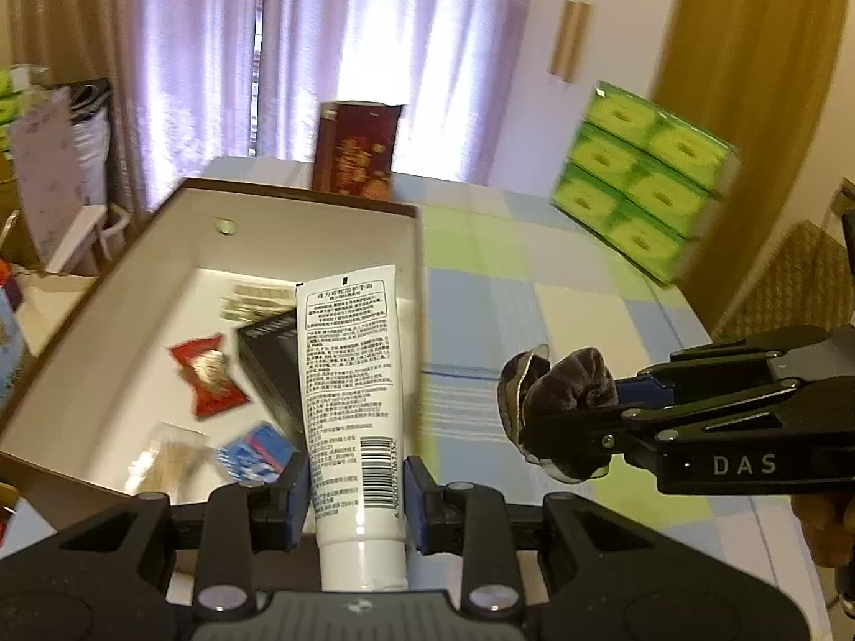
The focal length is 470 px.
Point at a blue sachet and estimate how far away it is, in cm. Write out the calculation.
Location: (257, 456)
Opposite edges: (229, 475), (285, 439)
Size in the image = sqrt((285 - 229)^2 + (475 - 439)^2) = 67 px
Actual size: about 4.7 cm
Distance from the camera = focal length * actual size / size in the image = 470 * 4.7 / 67 = 33.0 cm
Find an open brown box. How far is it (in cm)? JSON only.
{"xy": [301, 194], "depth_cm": 42.6}
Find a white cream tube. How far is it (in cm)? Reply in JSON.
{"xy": [351, 384], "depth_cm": 15.0}
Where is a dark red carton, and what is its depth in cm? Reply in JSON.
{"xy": [357, 148], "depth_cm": 53.5}
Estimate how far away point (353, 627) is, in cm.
5.5
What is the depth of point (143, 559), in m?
0.07
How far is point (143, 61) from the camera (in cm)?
108.2
